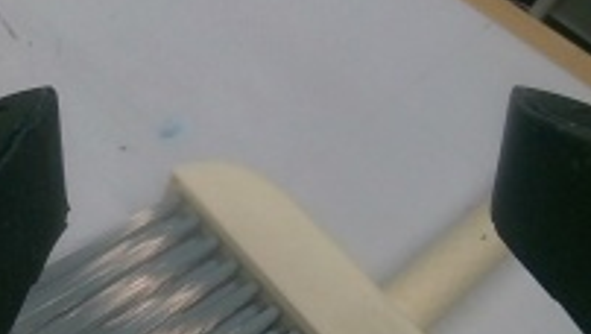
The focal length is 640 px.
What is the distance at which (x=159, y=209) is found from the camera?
0.207 metres

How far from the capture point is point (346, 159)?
11.20 inches

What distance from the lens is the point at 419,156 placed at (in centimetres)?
30.7

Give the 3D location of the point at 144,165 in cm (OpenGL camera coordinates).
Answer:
(-5.7, 0.1, -23.7)

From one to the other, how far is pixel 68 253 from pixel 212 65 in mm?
122

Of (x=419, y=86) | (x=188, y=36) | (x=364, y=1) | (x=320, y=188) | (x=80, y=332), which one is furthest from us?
(x=364, y=1)

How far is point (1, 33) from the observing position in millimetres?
252

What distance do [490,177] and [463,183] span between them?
1.8 cm

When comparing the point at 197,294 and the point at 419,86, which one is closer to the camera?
the point at 197,294

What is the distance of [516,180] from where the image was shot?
98 mm

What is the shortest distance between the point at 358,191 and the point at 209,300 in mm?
100

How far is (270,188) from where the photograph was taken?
224 mm

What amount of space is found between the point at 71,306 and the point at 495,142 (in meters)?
0.237

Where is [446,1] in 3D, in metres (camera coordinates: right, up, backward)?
(0.100, 0.111, -0.430)

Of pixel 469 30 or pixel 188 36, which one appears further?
pixel 469 30

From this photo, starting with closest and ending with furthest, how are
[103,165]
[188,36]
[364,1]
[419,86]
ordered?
[103,165] → [188,36] → [419,86] → [364,1]

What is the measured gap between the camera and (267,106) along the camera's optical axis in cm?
28.8

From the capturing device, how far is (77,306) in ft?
0.584

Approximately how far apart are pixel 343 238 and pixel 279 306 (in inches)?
2.43

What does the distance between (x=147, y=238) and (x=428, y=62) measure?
22.3 centimetres

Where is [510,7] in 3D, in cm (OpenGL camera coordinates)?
(16.8, 12.7, -51.1)

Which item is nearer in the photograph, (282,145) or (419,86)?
(282,145)

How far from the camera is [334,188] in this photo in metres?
0.270
